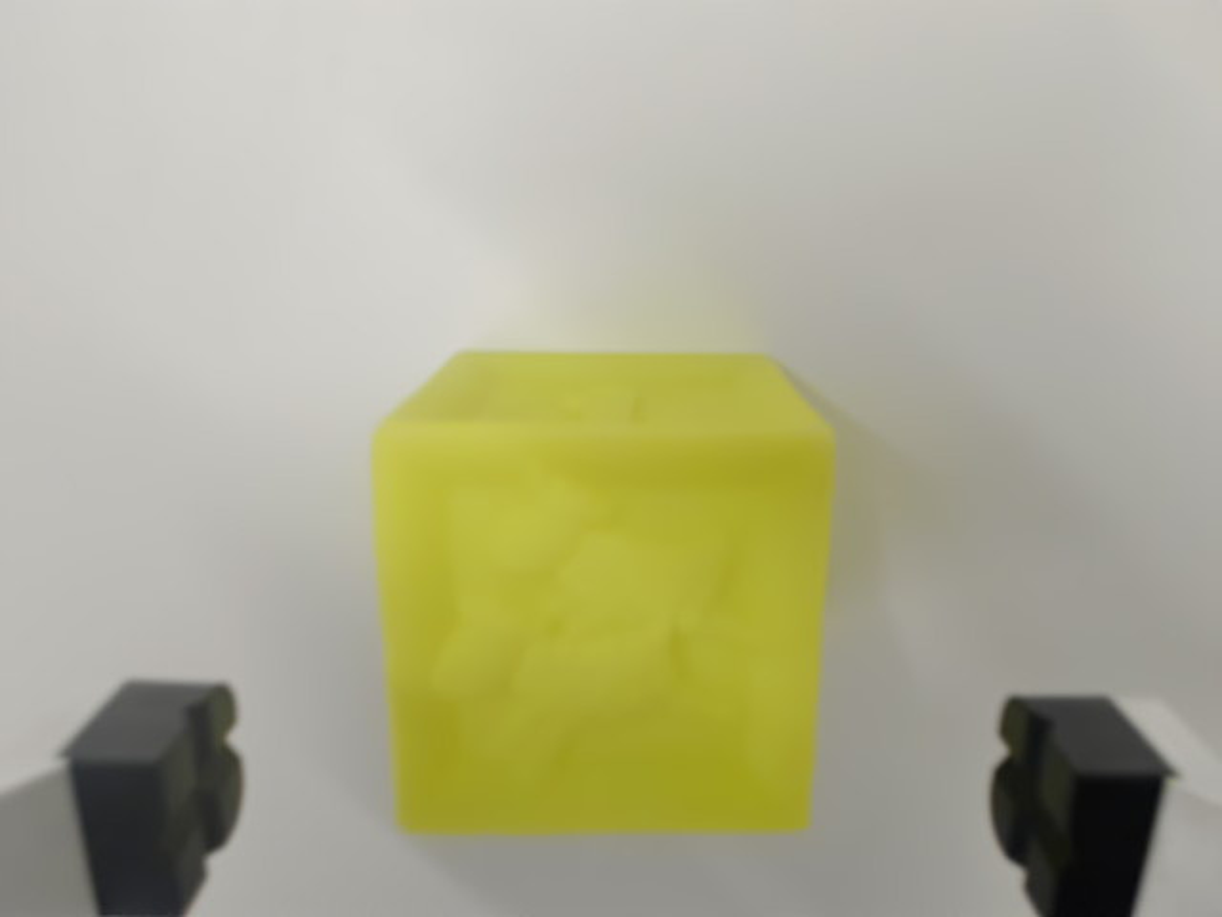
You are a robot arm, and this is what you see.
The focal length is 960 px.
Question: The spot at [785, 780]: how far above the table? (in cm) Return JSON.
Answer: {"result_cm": 5.3}

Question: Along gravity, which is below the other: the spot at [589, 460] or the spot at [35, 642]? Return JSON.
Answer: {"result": "spot at [35, 642]"}

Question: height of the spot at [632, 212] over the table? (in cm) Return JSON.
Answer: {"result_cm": 0.0}

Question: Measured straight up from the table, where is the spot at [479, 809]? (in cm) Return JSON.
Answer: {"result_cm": 5.3}

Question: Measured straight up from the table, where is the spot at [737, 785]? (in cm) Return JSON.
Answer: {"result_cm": 5.3}

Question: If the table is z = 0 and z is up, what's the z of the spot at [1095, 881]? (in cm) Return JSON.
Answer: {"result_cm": 8.6}

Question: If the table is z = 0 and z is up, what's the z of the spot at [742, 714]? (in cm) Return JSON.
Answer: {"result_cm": 5.2}

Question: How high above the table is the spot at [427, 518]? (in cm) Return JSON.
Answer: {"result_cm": 5.1}

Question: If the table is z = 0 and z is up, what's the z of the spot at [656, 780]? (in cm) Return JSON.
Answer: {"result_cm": 5.2}

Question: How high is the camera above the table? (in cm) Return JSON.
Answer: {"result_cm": 16.2}

